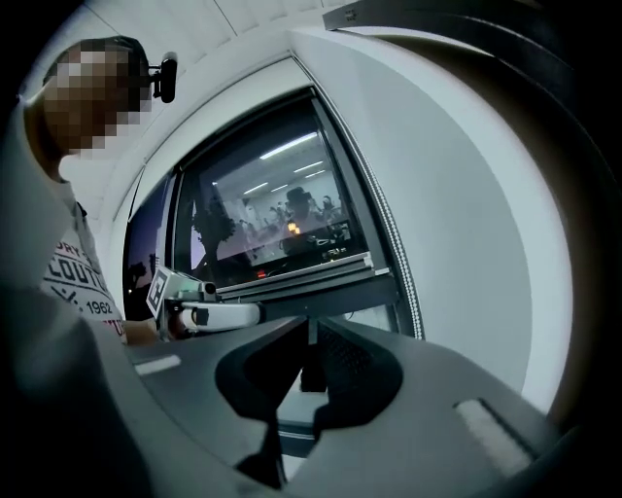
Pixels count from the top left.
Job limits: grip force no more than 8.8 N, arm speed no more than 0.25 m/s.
I need to know which of the point at x=398, y=294 and the point at x=292, y=130 is farther from the camera.
Answer: The point at x=292, y=130
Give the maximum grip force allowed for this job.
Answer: 8.8 N
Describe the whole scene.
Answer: A fisheye view looks over a grey gripper with black jaws towards a dark-framed window in a white-walled room. A person in a light printed shirt stands on the left with a small black device on their head and a blurred-out face. The window glass shows reflections of the room against a dim sky with dark tree shapes.
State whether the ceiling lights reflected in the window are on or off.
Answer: On
If I'm looking through this camera, how far away is the spot at x=293, y=272?
Answer: About 38.3 cm
need distance the spot at x=293, y=272 to the point at x=265, y=258
Answer: About 10.2 cm
Is the point at x=370, y=284 more distant from the camera than 20 cm?
Answer: Yep
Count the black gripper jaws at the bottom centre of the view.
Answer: Two
